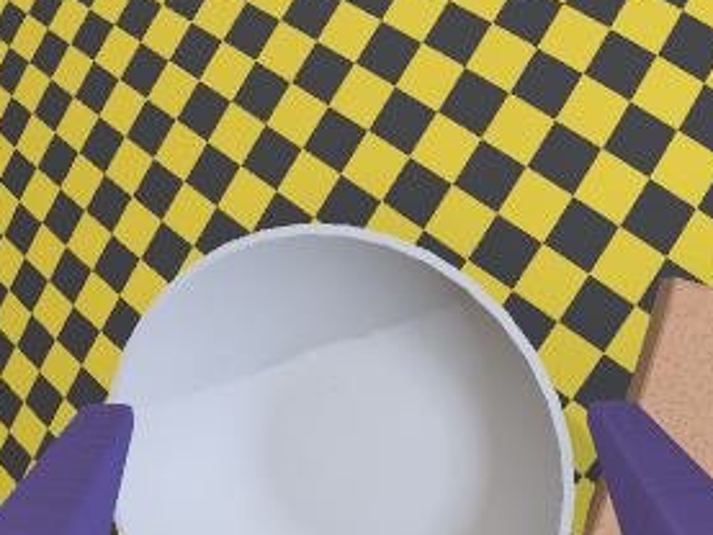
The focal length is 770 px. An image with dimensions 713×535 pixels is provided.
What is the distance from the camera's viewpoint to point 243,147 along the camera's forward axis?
26.9 cm

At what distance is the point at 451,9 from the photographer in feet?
0.798

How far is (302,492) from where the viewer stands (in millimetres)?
254

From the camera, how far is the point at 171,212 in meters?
0.279

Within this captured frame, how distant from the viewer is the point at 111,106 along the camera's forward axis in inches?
11.44

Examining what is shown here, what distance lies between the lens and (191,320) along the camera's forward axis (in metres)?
0.243

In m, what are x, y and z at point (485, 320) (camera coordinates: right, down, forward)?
(0.035, 0.014, 0.207)

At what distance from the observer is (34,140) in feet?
1.001

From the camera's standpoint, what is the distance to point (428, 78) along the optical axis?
0.806 ft
